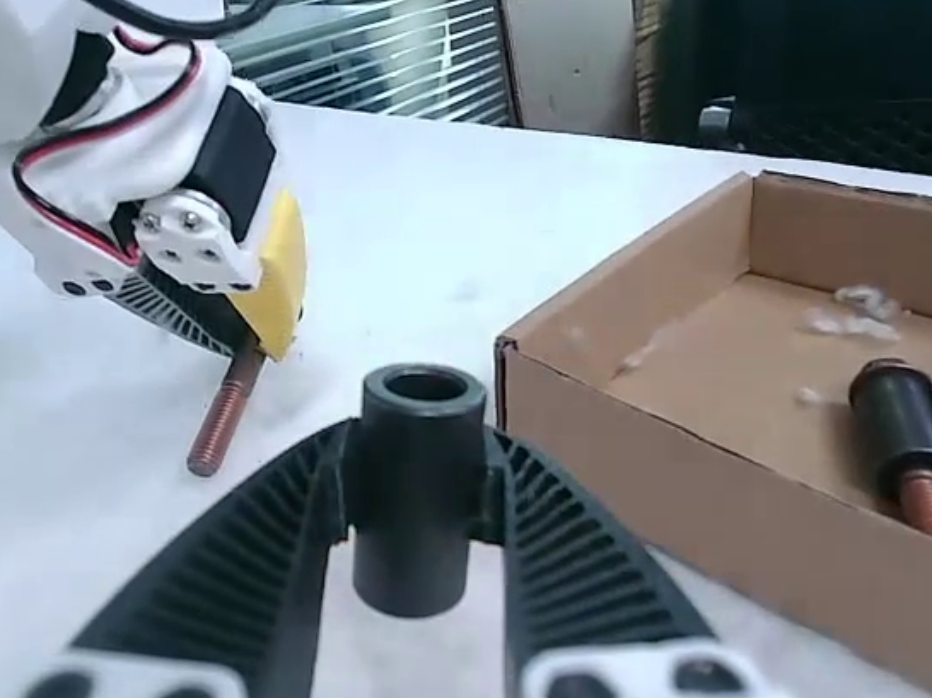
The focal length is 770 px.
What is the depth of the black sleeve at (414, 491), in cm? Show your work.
True size ≈ 4.1 cm
Endpoints: (406, 616), (423, 364)
Apparent size = sqrt((423 - 406)^2 + (616 - 364)^2) = 253 px
Distance = focal length * true size / apparent size = 770 * 4.1 / 253 = 12.5 cm
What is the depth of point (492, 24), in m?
1.08
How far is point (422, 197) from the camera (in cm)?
41.2
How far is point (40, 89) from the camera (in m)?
0.17
